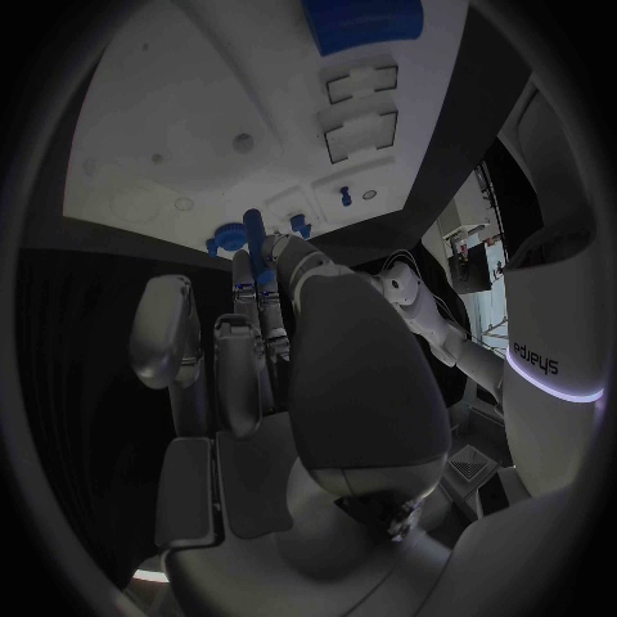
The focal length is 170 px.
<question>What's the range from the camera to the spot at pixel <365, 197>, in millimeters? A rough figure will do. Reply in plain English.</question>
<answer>The camera is separated from the spot at pixel <365, 197> by 242 millimeters.</answer>
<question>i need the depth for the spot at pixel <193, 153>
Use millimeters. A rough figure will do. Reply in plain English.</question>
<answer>The camera's distance to the spot at pixel <193, 153> comes out to 101 millimeters.</answer>
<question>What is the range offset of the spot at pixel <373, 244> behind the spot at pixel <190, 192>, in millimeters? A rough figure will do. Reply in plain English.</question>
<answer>In this image, the spot at pixel <373, 244> is behind the spot at pixel <190, 192> by roughly 371 millimeters.</answer>
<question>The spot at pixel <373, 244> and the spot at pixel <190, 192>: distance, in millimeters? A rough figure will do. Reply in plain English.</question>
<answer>Going straight from the spot at pixel <373, 244> to the spot at pixel <190, 192> covers 511 millimeters.</answer>
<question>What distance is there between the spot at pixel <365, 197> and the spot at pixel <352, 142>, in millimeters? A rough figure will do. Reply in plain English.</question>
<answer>The straight-line distance between the spot at pixel <365, 197> and the spot at pixel <352, 142> is 127 millimeters.</answer>
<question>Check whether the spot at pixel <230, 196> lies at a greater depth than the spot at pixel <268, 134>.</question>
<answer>yep</answer>
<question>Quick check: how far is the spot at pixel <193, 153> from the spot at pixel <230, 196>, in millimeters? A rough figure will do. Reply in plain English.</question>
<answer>The straight-line distance between the spot at pixel <193, 153> and the spot at pixel <230, 196> is 79 millimeters.</answer>
